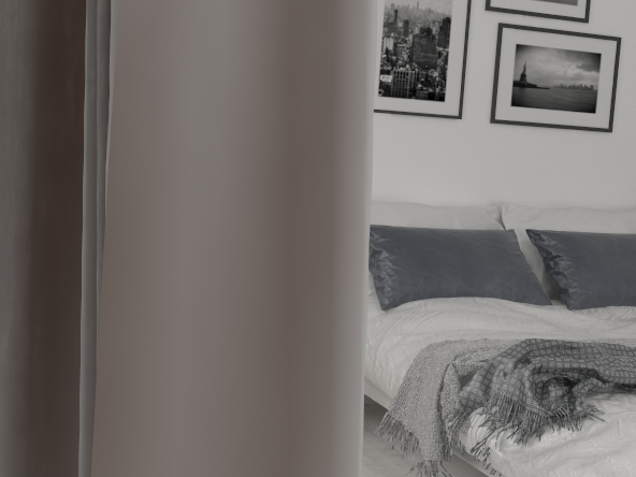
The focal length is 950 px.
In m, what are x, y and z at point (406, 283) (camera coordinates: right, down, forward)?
(0.36, 0.18, 3.90)

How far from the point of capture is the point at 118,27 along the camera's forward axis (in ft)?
0.80

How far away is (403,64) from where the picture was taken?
451cm

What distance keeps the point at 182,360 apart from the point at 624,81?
505cm

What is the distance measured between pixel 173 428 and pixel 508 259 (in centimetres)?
397

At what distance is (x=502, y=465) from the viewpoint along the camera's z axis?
2.72 m

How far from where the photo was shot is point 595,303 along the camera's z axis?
422 cm

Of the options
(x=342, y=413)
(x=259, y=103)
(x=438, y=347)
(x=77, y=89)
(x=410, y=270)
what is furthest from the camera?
(x=410, y=270)

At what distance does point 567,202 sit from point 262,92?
483 centimetres

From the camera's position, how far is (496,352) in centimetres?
303

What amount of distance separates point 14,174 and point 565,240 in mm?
3954

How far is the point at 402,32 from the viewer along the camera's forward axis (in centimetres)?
449

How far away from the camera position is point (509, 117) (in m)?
4.75

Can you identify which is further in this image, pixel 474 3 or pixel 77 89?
pixel 474 3

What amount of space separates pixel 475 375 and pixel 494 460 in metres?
0.29

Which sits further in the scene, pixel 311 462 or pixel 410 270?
pixel 410 270

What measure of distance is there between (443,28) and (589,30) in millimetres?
836

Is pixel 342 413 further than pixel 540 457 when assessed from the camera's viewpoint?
No

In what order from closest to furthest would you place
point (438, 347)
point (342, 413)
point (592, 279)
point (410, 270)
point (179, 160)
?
1. point (179, 160)
2. point (342, 413)
3. point (438, 347)
4. point (410, 270)
5. point (592, 279)

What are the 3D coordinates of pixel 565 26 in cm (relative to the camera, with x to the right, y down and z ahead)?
(124, -107, 482)

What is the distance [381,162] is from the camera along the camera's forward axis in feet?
14.9

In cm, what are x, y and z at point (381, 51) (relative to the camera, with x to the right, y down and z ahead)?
(30, -88, 447)

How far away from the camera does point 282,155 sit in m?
0.30
